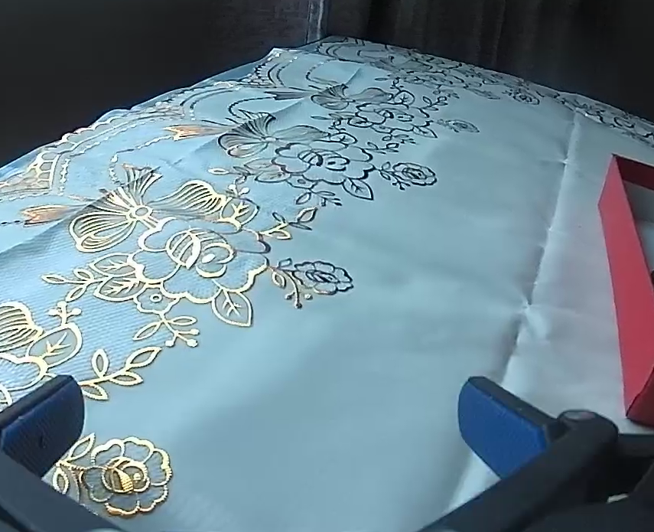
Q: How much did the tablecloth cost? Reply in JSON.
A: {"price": null, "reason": "The cost can't be told from the photo."}
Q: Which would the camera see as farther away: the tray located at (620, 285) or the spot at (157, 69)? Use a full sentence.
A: Of the tray located at (620, 285) and the spot at (157, 69), the one with the larger depth is the spot at (157, 69).
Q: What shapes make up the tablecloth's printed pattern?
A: Flowers, leaves and bows
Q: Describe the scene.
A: A pale, light-blue-looking tablecloth with a shiny gold floral pattern covers a surface, with creases running across it. Part of a red box is visible at the right edge, and the background is dark. Two gripper fingers with blue pads reach in from the bottom corners.
